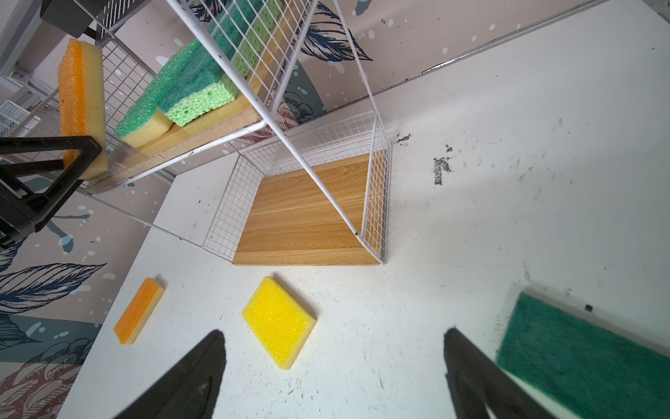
After turning the printed photo 360 degrees, which side of the yellow sponge seen at (280, 322) is the green sponge seen at (601, 374) on, left or right? -> right
If the green sponge seen at (601, 374) were moved halfway toward the yellow sponge seen at (280, 322), would it then be left of the yellow sponge seen at (280, 322) in the camera's view? -> no
